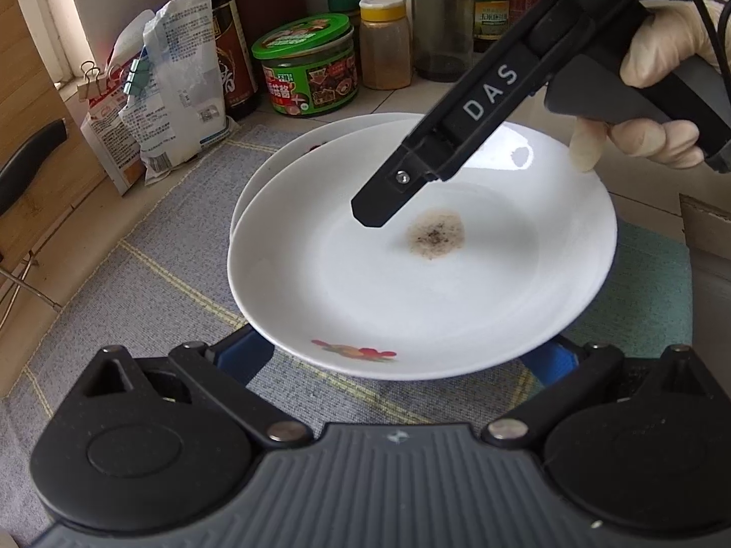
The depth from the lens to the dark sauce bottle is 31.8 centimeters.
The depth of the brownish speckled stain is 17.2 centimeters.
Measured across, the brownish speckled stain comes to 2.7 centimeters.
